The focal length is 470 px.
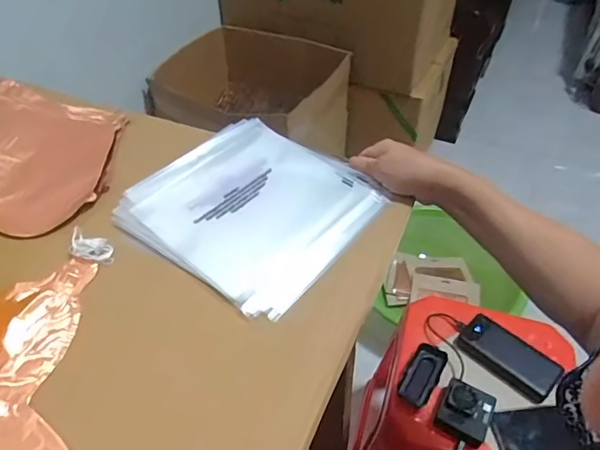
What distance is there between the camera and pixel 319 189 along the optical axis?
0.54m

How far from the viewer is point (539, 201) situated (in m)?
2.30

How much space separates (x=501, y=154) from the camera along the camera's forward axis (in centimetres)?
223.4

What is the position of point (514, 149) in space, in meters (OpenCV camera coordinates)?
(1.010, -0.356, 2.205)

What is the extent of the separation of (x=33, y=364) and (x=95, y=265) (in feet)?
0.36

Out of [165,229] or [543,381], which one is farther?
[543,381]

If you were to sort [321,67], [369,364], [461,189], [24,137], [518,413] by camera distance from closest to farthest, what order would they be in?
[461,189] < [24,137] < [518,413] < [369,364] < [321,67]

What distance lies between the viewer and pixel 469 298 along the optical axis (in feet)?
4.41

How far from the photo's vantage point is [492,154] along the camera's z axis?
2.22 m

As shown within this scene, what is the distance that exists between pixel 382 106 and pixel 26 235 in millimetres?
1255

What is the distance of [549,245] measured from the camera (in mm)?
459

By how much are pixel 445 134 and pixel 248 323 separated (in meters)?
1.88

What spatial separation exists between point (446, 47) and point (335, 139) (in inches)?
21.45

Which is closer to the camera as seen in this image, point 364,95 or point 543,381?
point 543,381

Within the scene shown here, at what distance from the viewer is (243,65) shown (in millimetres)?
1505

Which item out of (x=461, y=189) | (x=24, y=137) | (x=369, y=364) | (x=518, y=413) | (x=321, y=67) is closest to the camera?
(x=461, y=189)

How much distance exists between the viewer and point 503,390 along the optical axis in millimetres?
741

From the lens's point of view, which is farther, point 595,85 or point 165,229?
point 595,85

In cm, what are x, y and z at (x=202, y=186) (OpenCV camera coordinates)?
(-11.2, -4.4, 53.6)

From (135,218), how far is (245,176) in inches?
5.18

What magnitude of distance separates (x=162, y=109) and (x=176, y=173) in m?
0.76

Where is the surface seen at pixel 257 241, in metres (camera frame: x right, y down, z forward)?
(-0.046, 0.017, 0.497)

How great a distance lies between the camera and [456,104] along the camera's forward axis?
2018mm
